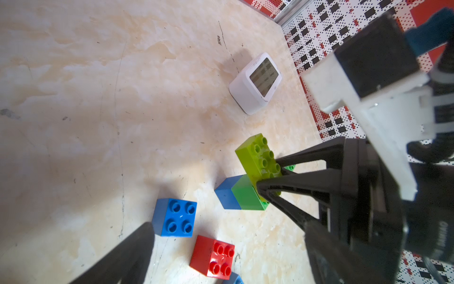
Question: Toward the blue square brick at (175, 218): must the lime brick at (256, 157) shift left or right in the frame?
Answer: Left

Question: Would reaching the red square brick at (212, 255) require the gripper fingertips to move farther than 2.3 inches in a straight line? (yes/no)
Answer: Yes

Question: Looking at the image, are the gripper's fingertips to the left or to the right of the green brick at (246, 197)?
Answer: Left

